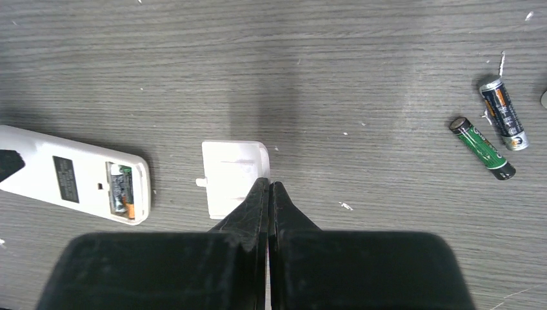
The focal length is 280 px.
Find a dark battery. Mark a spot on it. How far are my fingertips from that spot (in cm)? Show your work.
Where the fingertips would meet: at (269, 187), depth ≈ 14.9 cm
Dark battery: at (493, 90), depth ≈ 14.3 cm
Ahead = object depth - fingertip depth = 14.3 - 14.9 = -0.6 cm
Right of the fingertips ≈ 11.6 cm
Down from the fingertips ≈ -5.1 cm
Distance = sqrt(ahead^2 + right^2 + down^2) = sqrt((-0.6)^2 + 11.6^2 + (-5.1)^2) = 12.7 cm
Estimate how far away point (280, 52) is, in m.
0.163
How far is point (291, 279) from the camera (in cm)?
3.2
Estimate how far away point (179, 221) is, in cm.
22.2
